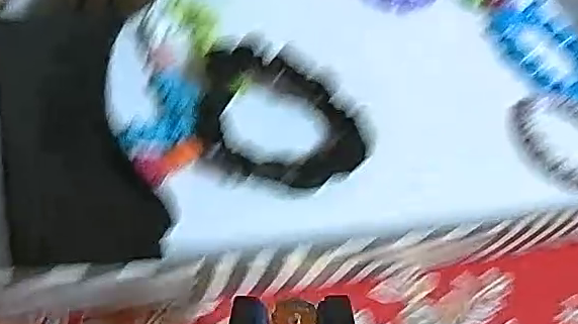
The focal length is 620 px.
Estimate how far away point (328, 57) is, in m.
0.271
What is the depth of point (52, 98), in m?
0.183
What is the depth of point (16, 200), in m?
0.165
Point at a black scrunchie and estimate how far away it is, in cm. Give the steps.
Position in the image: (342, 148)
Edge pixels: (201, 99), (365, 140)
Size in pixels = sqrt((365 - 201)^2 + (140 - 99)^2) = 169 px
Real size: about 6.5 cm
Depth = focal length * real size / size in pixels = 620 * 6.5 / 169 = 23.8 cm
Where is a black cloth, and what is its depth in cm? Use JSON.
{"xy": [78, 199], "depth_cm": 17.2}
